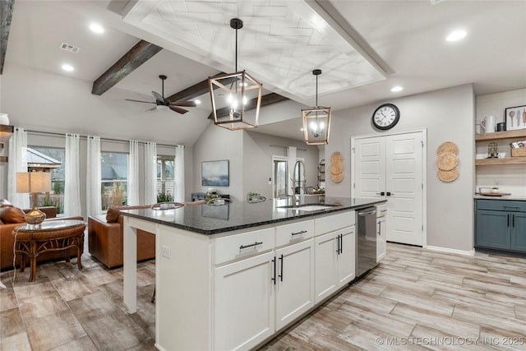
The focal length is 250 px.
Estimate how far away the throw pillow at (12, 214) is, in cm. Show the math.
Edge pixels: (0, 214), (25, 214)
Actual span ≈ 33.8 cm
Span in the image = 25 - 0 = 25 px
Depth = focal length · actual span / span in the image = 250 · 33.8 / 25 = 338.0 cm
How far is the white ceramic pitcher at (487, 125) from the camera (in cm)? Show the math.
Edge pixels: (489, 115), (489, 133)
Actual span ≈ 29.9 cm
Span in the image = 133 - 115 = 18 px
Depth = focal length · actual span / span in the image = 250 · 29.9 / 18 = 415.3 cm
